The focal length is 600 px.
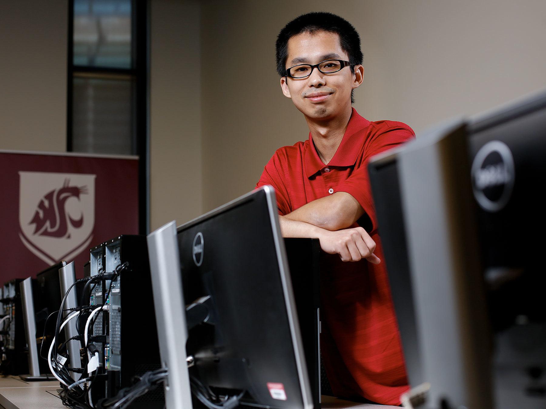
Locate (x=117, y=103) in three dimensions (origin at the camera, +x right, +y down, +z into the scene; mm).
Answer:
(-1498, -976, 5801)

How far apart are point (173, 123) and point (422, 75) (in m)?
3.47

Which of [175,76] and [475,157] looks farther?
[175,76]

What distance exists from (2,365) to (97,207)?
2161mm

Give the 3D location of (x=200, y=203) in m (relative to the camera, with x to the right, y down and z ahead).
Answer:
(-0.69, -0.01, 5.75)

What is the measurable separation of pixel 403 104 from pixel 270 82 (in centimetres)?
160

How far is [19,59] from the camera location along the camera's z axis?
17.5ft

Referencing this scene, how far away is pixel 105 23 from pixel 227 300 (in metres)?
5.43

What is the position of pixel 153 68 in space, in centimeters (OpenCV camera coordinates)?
(-114, -130, 574)

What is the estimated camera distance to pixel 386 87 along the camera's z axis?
2953 millimetres

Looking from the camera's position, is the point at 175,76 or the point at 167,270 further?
the point at 175,76

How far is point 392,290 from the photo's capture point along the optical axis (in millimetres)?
672

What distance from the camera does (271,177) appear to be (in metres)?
1.67

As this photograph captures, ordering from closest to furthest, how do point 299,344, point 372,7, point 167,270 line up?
point 299,344, point 167,270, point 372,7

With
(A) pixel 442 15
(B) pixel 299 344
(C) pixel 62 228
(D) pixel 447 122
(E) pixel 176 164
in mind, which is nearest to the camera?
(D) pixel 447 122

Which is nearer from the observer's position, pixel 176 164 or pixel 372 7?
pixel 372 7

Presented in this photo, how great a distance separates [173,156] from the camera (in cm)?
571

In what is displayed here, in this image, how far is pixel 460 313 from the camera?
537 mm

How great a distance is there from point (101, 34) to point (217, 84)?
1.34 m

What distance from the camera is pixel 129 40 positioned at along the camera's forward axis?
587 cm

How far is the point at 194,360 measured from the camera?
1118 mm

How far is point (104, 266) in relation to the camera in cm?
149

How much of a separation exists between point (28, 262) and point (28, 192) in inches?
21.5
